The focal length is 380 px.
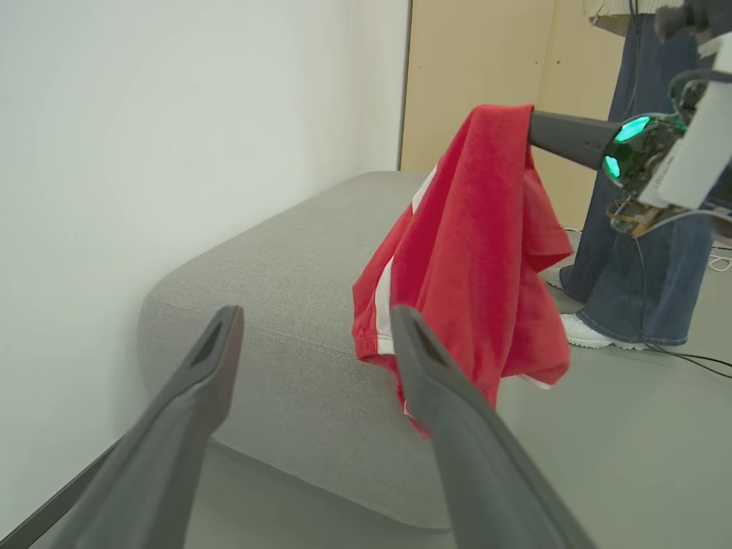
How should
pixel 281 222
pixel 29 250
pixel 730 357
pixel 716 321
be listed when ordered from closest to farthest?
pixel 29 250, pixel 281 222, pixel 730 357, pixel 716 321

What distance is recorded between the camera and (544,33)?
1618 millimetres

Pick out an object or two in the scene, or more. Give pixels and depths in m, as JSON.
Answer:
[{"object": "hanging garment", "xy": [469, 251], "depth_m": 0.241}, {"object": "seat", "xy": [279, 268], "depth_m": 0.544}]

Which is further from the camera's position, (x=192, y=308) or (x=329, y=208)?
(x=329, y=208)

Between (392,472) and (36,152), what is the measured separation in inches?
22.57

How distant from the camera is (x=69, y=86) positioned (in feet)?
1.376

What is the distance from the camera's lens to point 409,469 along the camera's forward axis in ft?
1.410

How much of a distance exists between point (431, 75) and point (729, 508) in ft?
5.606

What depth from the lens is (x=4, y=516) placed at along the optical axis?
44.3 cm

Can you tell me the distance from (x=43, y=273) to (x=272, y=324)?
314 mm

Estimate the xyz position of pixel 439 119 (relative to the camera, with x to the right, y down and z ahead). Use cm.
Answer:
(34.4, -73.2, 179.6)

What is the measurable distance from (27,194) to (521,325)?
55.1 centimetres

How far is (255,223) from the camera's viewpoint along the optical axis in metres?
0.864

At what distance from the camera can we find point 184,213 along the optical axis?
2.141ft

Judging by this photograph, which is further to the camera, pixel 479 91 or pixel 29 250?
pixel 479 91

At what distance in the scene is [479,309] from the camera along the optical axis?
24.8 cm

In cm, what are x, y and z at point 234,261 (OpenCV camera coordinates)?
(-20.6, -1.9, 56.8)

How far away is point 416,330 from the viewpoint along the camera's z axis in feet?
0.307
